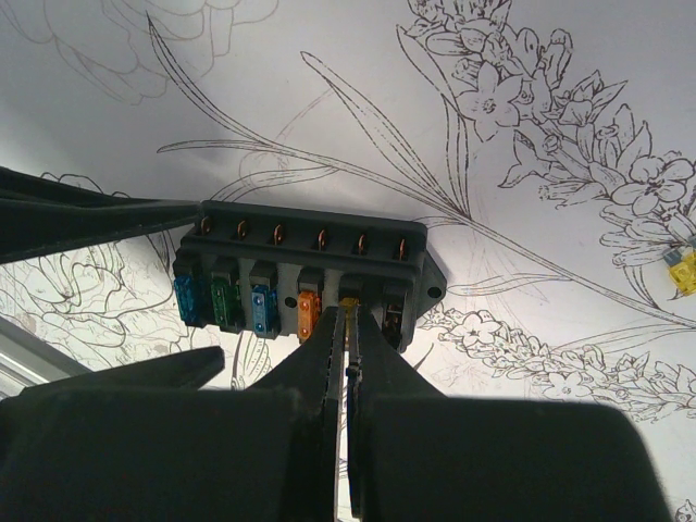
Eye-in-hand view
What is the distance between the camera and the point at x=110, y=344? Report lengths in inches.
around 9in
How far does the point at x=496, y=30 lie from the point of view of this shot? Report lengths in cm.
around 13cm
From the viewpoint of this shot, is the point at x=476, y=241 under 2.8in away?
no
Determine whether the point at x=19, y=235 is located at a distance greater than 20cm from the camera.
no
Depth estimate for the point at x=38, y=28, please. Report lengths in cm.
around 15cm
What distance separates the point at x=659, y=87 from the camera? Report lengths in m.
around 0.13m
